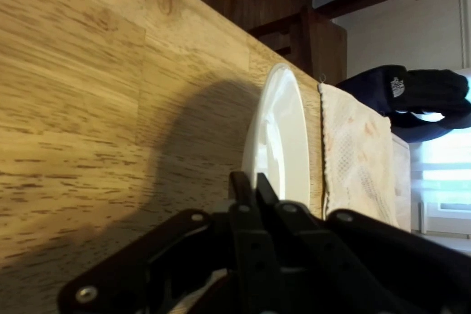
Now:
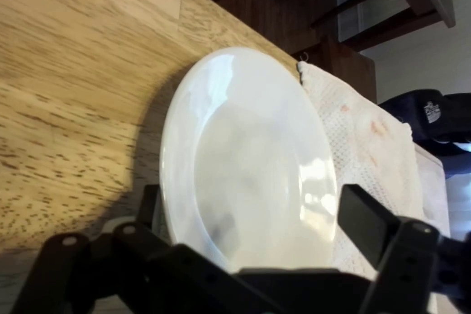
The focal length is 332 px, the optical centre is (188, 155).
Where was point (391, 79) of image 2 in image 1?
[359, 46]
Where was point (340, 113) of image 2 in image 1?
[347, 124]
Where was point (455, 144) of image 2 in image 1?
[412, 113]
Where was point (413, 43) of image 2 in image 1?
[382, 11]
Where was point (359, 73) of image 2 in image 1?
[333, 42]
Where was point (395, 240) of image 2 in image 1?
on the gripper
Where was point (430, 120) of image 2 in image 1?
[394, 95]
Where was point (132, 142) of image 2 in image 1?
[226, 178]
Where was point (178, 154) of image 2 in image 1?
hidden
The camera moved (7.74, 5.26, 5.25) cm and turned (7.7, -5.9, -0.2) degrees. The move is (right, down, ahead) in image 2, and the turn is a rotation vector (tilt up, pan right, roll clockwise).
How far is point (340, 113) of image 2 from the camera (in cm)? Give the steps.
In image 1: (347, 124)
Lens distortion: small
Without the rotation = (347, 124) rotated by (-7.7, 5.9, 0.2) degrees = (391, 169)
Parallax in y = 169 - 113 = 56 px
Pixels from centre = 169 - 155 = 14 px
Depth = (focal length × move down - pixels from centre × move ahead) / parallax = (332 × 5.26 - 14 × 5.25) / 56 = (1746.32 - 73.5) / 56 = 1672.82 / 56 = 29.9 cm
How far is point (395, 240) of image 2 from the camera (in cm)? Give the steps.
In image 1: it moves with the camera, so can't triangulate
Depth ≈ 10.2 cm
